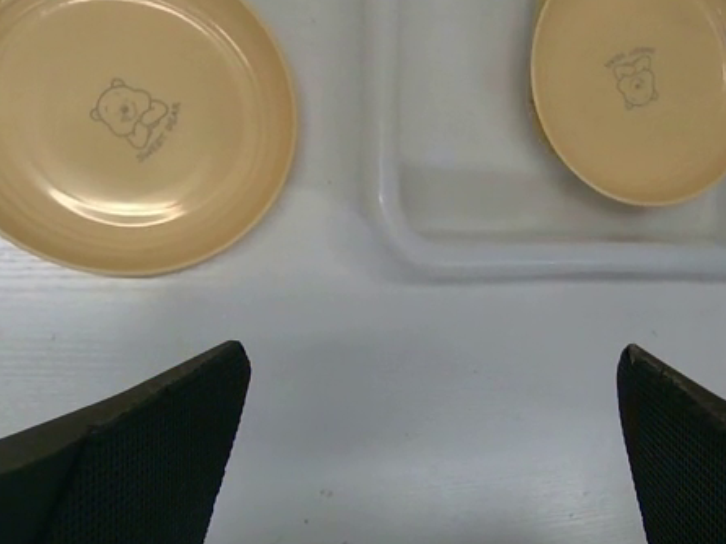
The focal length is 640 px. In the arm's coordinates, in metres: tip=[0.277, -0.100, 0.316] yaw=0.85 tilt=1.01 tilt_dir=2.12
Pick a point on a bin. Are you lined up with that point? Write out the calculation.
Bin: at (463, 129)
Where the gripper would land if lowered straight down: (253, 328)
Gap right in the picture: about 0.150 m
Gap up in the picture: about 0.150 m
Picture right, in the arm's axes = (cos(yaw), sin(yaw)) = (cos(0.85), sin(0.85)) = (0.660, 0.751)
Picture up, in the arm's axes = (-sin(yaw), cos(yaw)) = (-0.751, 0.660)
Move = gap right * picture right + gap up * picture up = 0.150 * (0.660, 0.751) + 0.150 * (-0.751, 0.660) = (-0.014, 0.212) m
New position = tip + move = (0.277, -0.100) + (-0.014, 0.212) = (0.263, 0.112) m
Length of the move = sqrt((-0.014)^2 + 0.212^2) = 0.212 m
Lined up (within 0.02 m)? 0.212 >= 0.02, so no
